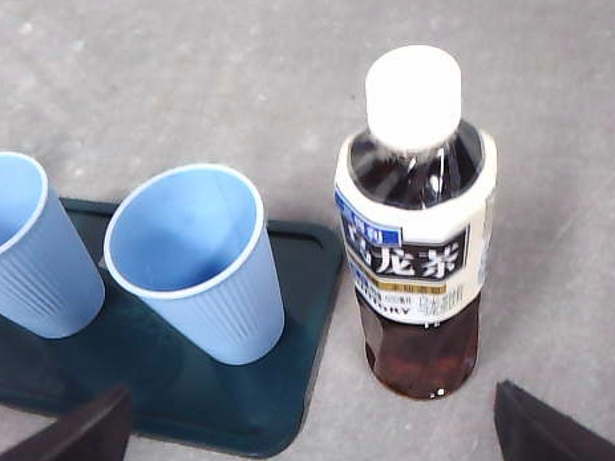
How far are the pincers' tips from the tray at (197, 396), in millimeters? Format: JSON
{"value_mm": 261}
